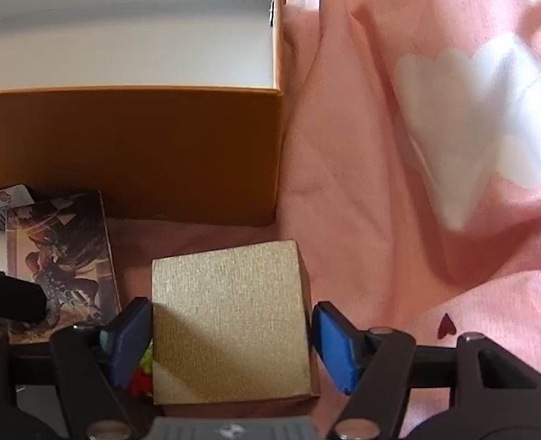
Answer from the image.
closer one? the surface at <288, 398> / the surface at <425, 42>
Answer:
surface at <288, 398>
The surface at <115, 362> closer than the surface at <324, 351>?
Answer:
yep
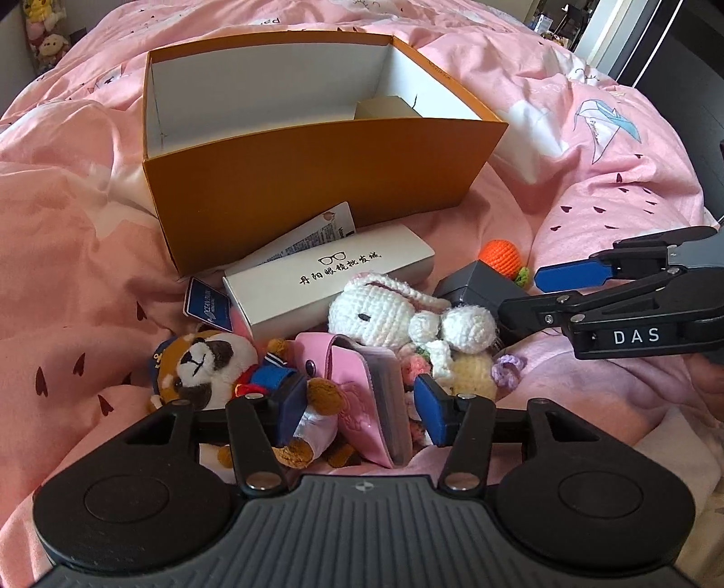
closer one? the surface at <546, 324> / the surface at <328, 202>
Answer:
surface at <546, 324>
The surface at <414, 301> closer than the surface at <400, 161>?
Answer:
yep
